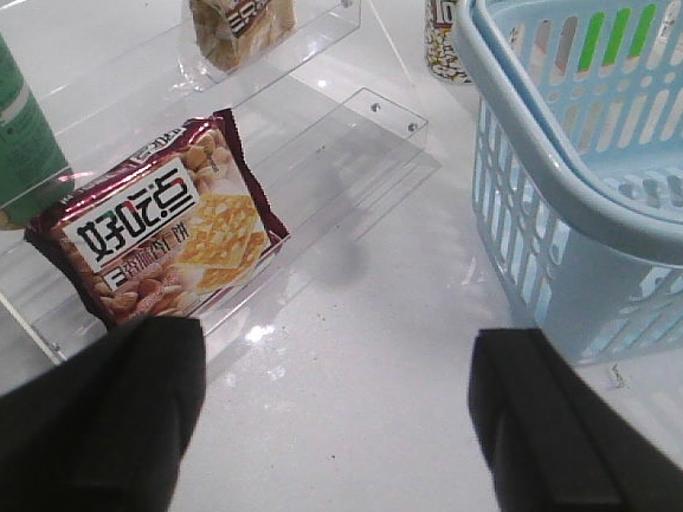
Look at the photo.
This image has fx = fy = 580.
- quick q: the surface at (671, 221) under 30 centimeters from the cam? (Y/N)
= Y
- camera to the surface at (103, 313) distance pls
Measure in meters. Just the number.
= 0.367
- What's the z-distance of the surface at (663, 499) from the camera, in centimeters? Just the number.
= 6.9
